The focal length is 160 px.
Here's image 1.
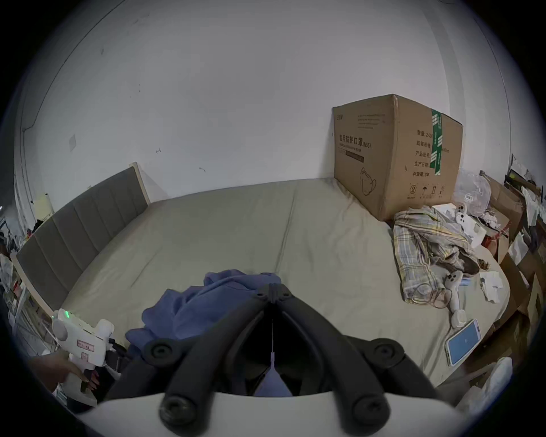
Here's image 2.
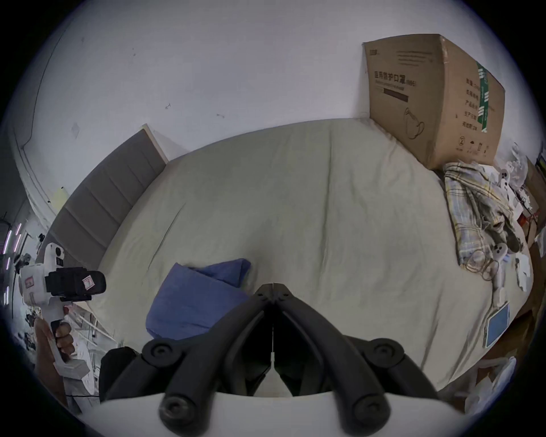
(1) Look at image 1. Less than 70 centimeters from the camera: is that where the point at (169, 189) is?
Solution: no
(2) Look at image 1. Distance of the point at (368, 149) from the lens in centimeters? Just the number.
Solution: 59.1
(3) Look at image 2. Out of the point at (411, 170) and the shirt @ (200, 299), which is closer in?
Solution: shirt @ (200, 299)
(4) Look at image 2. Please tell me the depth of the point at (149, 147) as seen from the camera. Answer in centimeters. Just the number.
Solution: 88.1
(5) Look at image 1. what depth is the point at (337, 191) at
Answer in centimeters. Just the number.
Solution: 85.2
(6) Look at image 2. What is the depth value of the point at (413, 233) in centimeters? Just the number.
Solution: 27.0
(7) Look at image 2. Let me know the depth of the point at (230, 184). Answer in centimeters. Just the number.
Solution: 54.6
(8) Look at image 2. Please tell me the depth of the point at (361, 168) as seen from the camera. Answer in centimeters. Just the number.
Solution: 44.5
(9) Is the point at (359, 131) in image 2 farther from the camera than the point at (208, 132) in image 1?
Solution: no
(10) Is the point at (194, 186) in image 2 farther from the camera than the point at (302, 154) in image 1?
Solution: no
